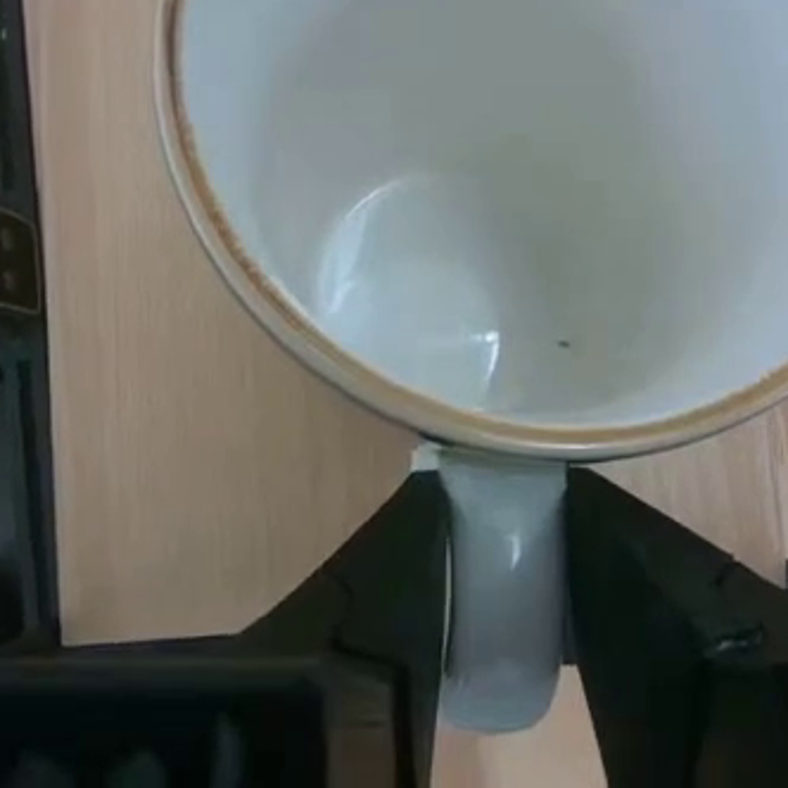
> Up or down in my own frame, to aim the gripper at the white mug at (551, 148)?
up
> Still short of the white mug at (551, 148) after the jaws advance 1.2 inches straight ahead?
yes
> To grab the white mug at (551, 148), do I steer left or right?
right
